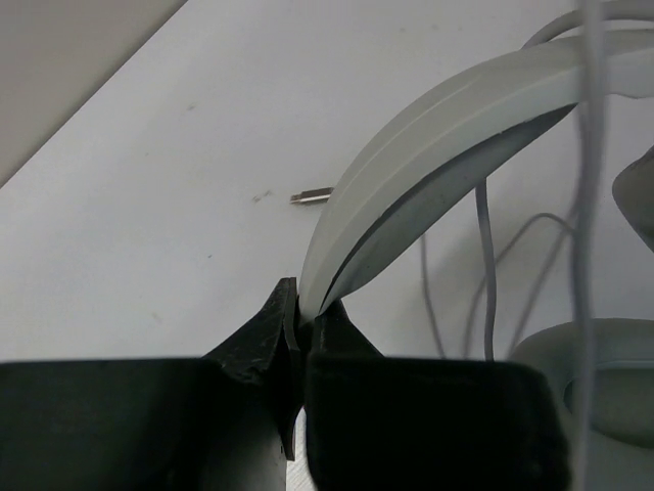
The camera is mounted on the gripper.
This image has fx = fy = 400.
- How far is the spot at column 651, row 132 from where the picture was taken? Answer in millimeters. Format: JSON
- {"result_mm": 381}
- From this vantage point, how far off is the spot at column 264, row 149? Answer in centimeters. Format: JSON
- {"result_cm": 46.5}
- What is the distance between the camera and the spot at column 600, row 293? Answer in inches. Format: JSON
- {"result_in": 13.8}
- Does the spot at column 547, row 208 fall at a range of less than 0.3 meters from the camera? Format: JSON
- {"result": false}
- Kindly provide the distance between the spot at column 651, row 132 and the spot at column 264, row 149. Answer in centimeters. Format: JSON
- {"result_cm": 39.3}
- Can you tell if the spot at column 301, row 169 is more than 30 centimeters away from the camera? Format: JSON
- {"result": true}
